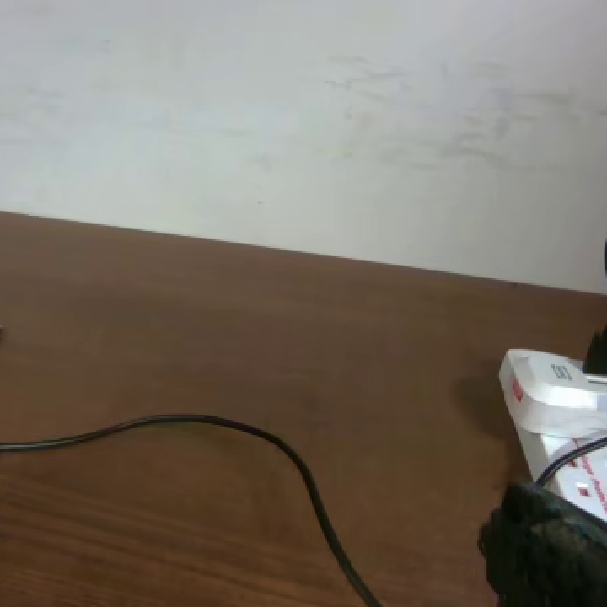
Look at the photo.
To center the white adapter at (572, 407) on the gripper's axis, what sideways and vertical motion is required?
right by 0.198 meters, down by 0.122 meters

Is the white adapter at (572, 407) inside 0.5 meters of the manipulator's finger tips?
yes

